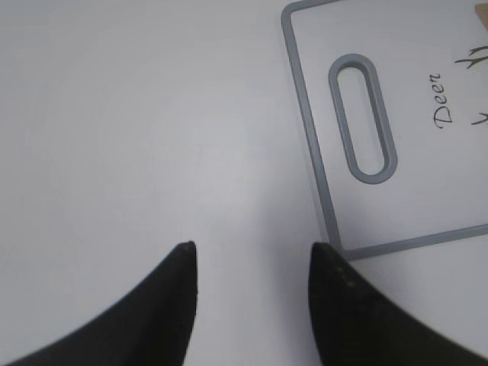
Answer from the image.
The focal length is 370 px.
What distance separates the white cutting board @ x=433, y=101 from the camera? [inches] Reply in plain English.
The white cutting board @ x=433, y=101 is at a depth of 12.3 inches.

